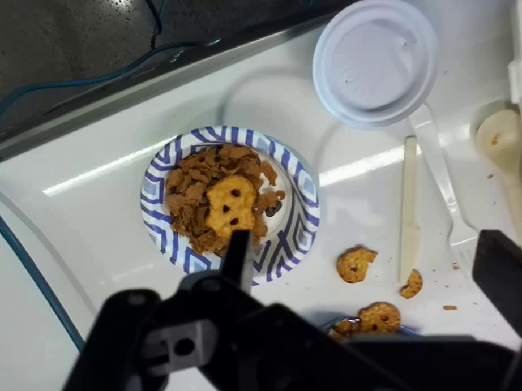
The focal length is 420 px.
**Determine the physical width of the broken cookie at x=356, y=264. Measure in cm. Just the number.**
3.1

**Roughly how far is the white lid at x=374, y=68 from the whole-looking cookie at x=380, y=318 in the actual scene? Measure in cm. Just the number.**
24.6

